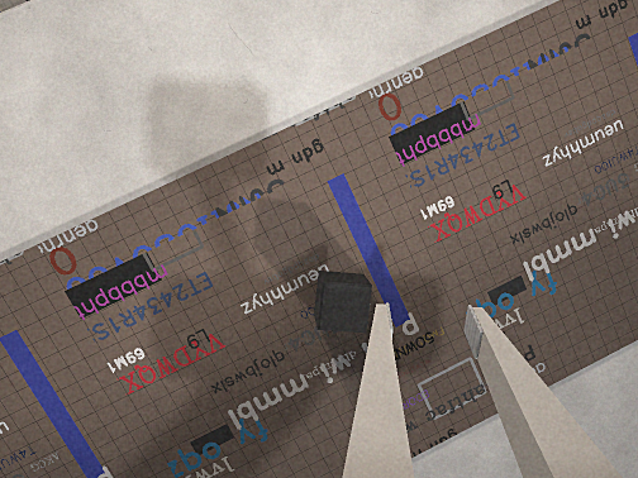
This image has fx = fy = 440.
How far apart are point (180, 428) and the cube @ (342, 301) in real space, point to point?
13.0 centimeters

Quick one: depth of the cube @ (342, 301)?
24.4 centimeters

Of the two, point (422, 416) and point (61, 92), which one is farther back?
point (422, 416)

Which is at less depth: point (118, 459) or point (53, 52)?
point (53, 52)

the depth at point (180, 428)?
27.7 centimeters

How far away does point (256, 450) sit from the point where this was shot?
28.4 centimeters

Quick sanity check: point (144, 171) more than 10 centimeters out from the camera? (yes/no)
yes

